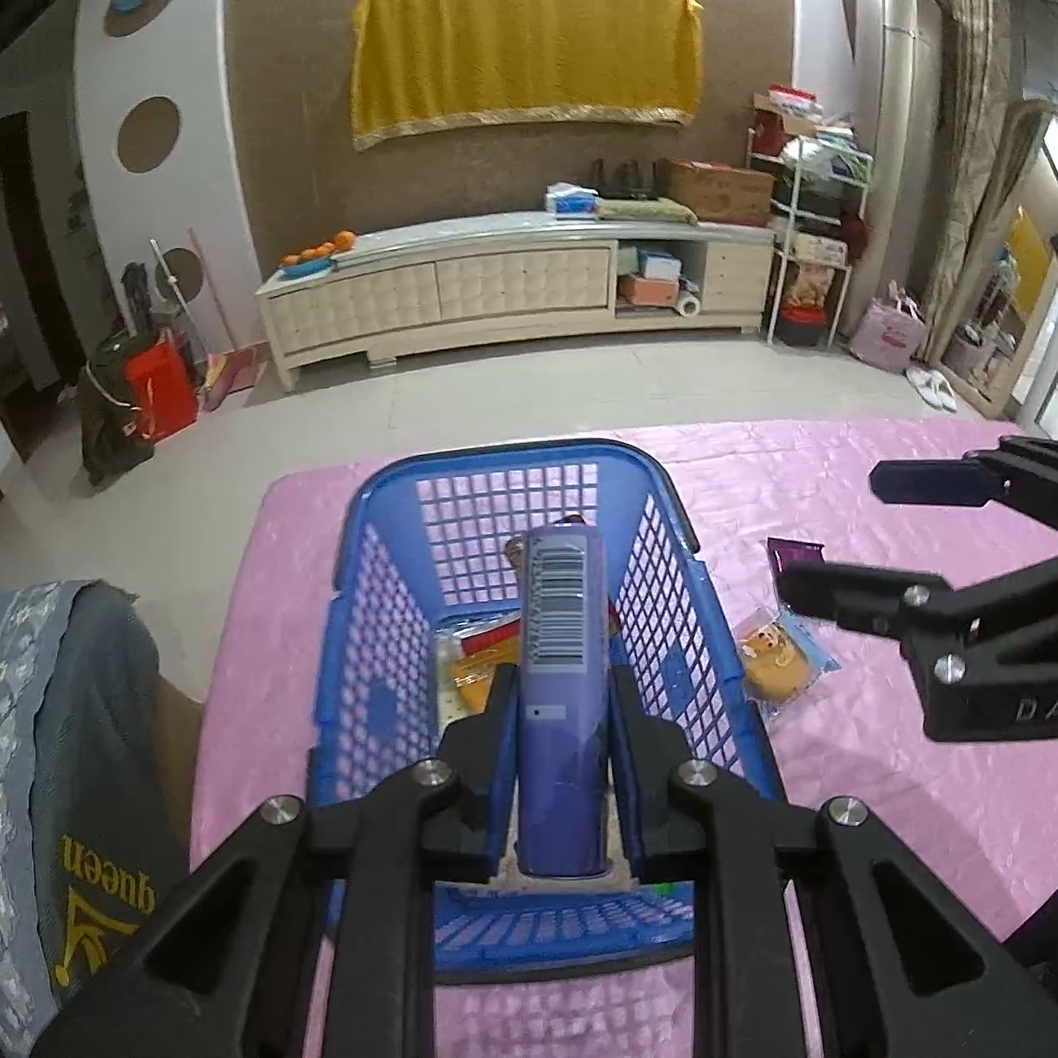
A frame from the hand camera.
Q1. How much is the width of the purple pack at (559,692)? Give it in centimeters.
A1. Around 1.8 centimeters across.

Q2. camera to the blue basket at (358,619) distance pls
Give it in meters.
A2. The camera is 0.223 meters from the blue basket at (358,619).

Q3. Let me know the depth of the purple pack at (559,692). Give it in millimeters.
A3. 99 millimeters from the camera.

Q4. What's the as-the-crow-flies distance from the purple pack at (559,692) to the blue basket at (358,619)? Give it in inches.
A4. ~6.2 inches

